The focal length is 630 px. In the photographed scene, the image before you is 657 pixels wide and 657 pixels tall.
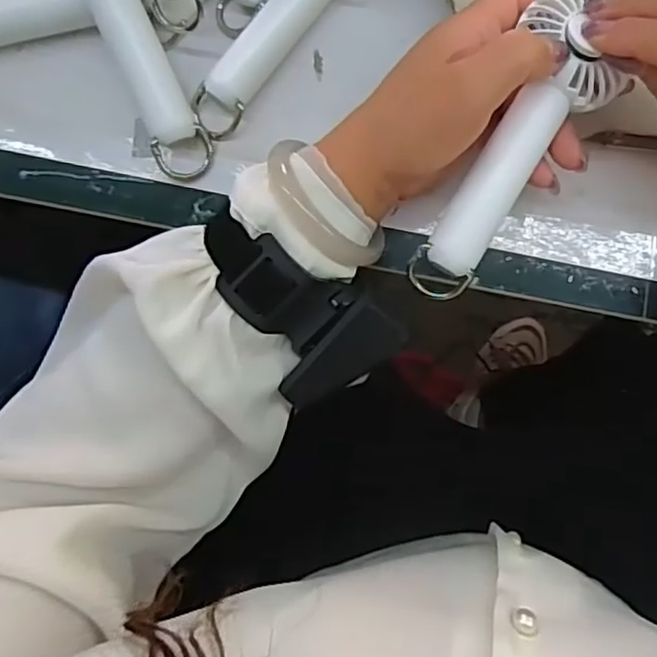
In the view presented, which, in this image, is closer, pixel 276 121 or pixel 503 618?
pixel 503 618

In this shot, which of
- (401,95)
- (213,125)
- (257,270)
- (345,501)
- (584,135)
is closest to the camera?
(401,95)

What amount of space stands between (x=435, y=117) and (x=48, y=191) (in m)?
0.231

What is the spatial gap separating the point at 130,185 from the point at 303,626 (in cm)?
23.7

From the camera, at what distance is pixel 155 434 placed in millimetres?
318

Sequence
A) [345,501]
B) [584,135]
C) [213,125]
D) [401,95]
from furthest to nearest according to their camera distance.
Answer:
[345,501]
[213,125]
[584,135]
[401,95]

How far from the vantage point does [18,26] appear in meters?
0.363

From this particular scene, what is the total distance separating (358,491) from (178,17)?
0.354 metres

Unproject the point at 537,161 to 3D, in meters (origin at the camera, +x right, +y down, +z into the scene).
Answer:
(0.096, -0.077, 0.274)

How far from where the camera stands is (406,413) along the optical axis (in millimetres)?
526

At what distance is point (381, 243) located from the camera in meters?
0.315

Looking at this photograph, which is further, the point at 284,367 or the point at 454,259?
the point at 284,367

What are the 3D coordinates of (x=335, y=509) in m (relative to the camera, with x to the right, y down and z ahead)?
(0.009, 0.128, 0.503)

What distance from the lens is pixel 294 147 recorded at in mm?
295

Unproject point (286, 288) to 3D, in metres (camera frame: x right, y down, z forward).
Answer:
(-0.017, -0.019, 0.286)

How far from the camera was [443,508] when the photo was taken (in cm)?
53.8

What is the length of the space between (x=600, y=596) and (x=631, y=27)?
0.237m

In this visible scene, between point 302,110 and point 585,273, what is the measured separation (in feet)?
0.593

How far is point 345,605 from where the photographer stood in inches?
10.19

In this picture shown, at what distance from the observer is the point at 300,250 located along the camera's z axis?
11.17 inches

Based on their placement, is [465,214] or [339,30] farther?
[339,30]

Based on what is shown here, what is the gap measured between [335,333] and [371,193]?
0.067 metres

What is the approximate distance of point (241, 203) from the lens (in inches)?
11.21
